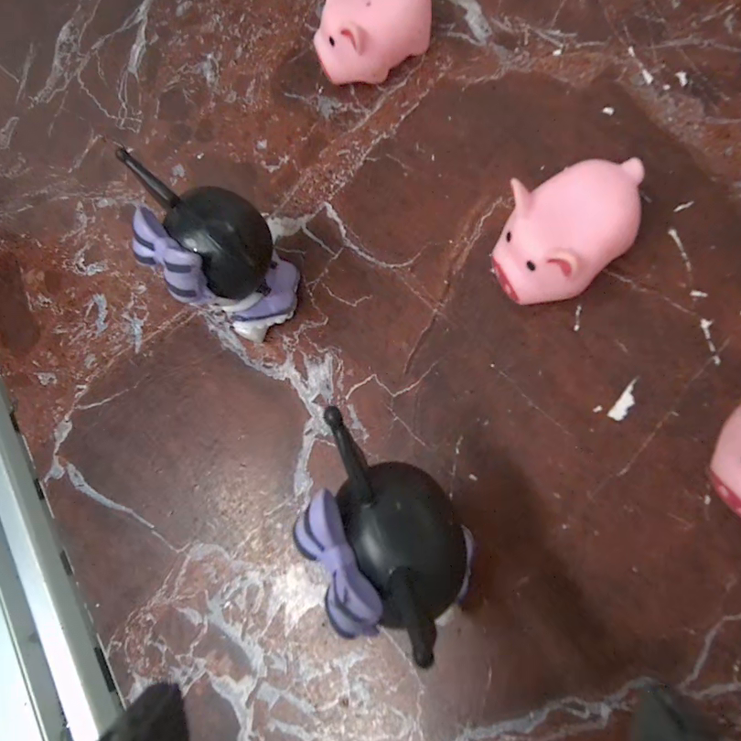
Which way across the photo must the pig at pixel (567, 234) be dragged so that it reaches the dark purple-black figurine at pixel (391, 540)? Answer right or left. left
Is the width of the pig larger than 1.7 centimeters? Yes
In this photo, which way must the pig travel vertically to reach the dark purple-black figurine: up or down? down
